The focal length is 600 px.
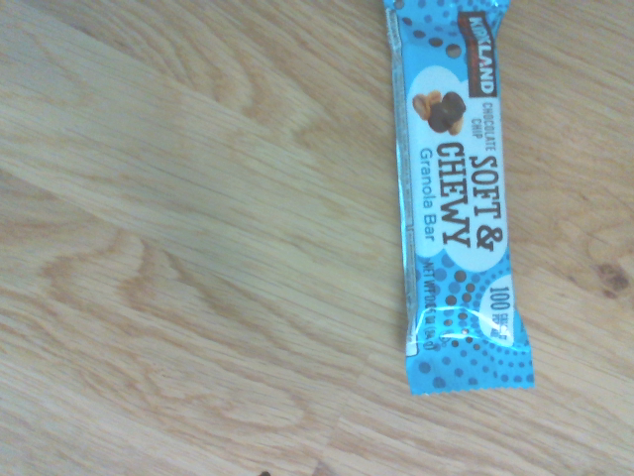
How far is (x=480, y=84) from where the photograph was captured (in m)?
0.19

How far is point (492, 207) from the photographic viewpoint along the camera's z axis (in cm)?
19.0

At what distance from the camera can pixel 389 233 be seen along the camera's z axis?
8.01 inches

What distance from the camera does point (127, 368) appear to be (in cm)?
19.6

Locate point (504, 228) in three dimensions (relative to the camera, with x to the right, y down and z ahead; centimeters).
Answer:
(5.9, -0.1, 19.1)

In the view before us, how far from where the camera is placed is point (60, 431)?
194 millimetres

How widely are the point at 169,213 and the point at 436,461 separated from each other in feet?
0.40

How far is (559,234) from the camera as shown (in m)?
0.21

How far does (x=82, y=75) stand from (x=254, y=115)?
0.06 metres

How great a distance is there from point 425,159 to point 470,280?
0.04m

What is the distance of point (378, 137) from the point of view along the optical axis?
0.20 meters

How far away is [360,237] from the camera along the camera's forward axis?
20.3 cm

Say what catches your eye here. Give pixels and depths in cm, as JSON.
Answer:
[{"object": "blue wrapper", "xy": [456, 198], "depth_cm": 18.9}]

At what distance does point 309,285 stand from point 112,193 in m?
0.07

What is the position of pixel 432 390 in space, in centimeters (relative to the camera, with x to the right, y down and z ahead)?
(3.6, 5.0, 19.1)
